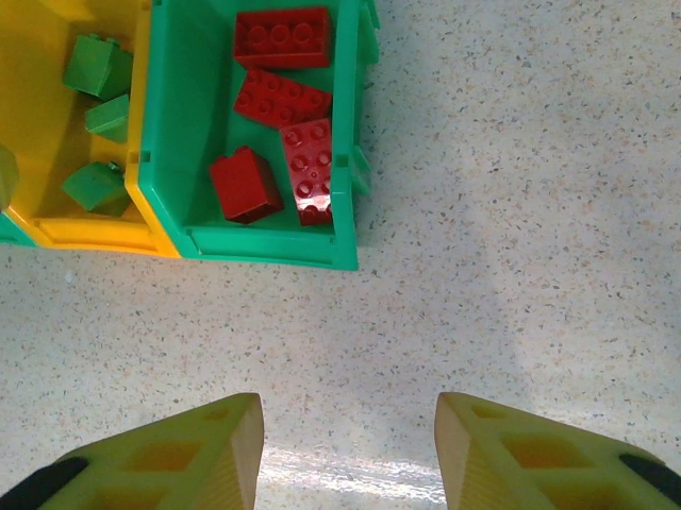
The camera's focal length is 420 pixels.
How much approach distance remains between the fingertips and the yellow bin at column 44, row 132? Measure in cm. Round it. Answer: I'd say 23 centimetres.
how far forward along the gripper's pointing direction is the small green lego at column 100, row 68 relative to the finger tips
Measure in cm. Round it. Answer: Close to 25 centimetres.
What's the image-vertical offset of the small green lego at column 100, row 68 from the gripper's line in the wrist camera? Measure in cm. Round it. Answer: It's 6 centimetres up.
